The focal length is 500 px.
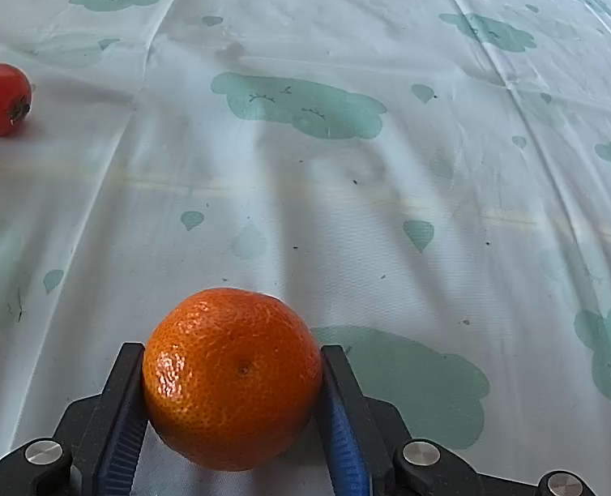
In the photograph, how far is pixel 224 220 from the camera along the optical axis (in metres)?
0.159

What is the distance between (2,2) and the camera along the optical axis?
249 millimetres

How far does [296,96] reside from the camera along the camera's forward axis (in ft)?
0.672

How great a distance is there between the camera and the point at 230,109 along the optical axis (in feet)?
0.636

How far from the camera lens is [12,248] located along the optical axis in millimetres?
141

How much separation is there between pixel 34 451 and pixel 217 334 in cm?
4.3

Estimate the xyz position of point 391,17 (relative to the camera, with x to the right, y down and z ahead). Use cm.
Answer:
(5.4, -13.4, 26.9)

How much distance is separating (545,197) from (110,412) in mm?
177

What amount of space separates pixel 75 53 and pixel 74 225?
0.374 feet

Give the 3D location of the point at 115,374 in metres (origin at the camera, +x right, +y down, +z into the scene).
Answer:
(-0.039, 0.027, 0.097)

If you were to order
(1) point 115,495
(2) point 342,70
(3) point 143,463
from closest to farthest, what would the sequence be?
1. (1) point 115,495
2. (3) point 143,463
3. (2) point 342,70

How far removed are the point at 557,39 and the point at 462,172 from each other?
19.3 cm

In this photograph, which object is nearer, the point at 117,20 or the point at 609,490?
the point at 609,490

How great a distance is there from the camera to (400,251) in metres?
0.161

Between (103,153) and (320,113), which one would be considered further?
(320,113)

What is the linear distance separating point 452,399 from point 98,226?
120 millimetres

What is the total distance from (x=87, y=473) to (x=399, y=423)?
57 millimetres

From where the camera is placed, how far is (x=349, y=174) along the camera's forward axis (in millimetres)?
179

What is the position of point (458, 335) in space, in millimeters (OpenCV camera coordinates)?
(46, 26, 144)

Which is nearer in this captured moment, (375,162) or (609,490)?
(609,490)

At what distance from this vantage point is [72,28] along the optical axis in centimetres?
22.9

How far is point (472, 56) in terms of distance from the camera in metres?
0.252

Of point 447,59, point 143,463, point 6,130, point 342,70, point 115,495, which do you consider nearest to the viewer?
point 115,495
